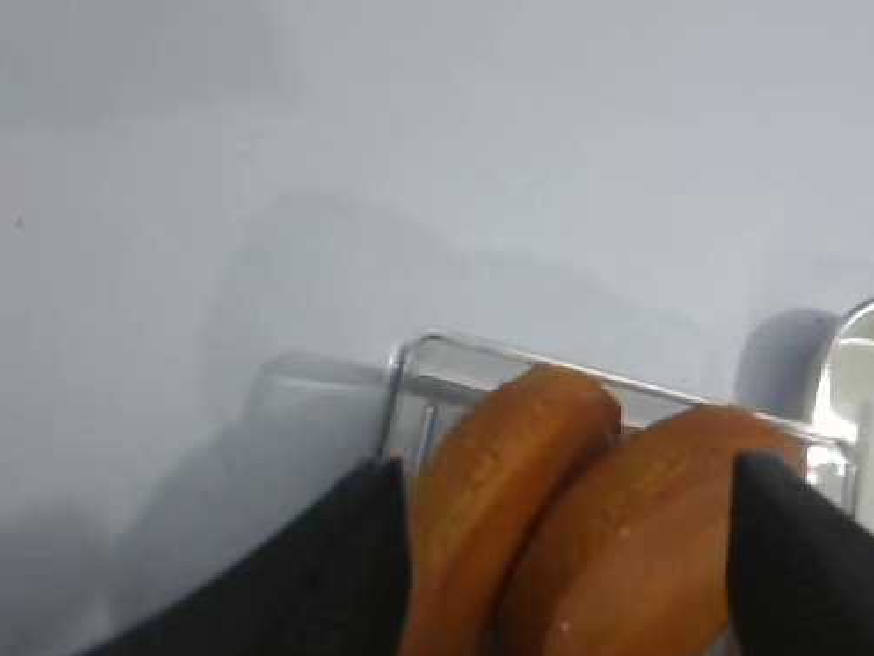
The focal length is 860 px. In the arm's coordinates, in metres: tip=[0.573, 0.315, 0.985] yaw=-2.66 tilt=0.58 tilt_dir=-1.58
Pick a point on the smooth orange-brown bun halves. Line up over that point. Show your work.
Smooth orange-brown bun halves: pixel (575, 560)
Going straight down, the gripper lands at: (479, 524)
Error right in the picture ~ 0.025 m
Error up in the picture ~ -0.010 m
Picture right, in the arm's axes = (cos(yaw), sin(yaw)) = (cos(-2.66), sin(-2.66)) = (-0.886, -0.463)
Picture up, in the arm's axes = (-sin(yaw), cos(yaw)) = (0.463, -0.886)
Move = error right * picture right + error up * picture up = 0.025 * (-0.886, -0.463) + (-0.010) * (0.463, -0.886) = (-0.027, -0.003) m
Target = tip + move = (0.573, 0.315) + (-0.027, -0.003) = (0.546, 0.312) m
Distance to move = sqrt((-0.027)**2 + (-0.003)**2) = 0.027 m
Lined up before the move (within 0.02 m)? 0.027 >= 0.02, so no
